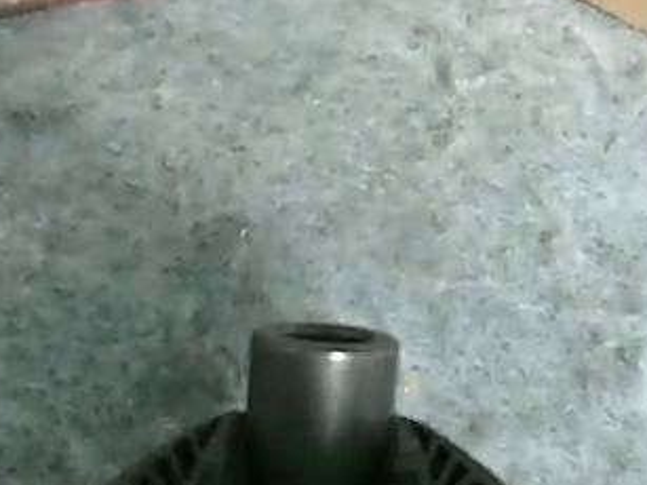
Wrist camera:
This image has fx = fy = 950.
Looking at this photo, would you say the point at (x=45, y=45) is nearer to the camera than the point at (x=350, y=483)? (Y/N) N
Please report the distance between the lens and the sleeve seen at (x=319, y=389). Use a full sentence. The sleeve seen at (x=319, y=389) is at a depth of 11.7 centimeters.
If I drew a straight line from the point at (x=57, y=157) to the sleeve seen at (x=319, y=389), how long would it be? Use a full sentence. The Euclidean distance from the point at (x=57, y=157) to the sleeve seen at (x=319, y=389) measures 8.4 centimeters.
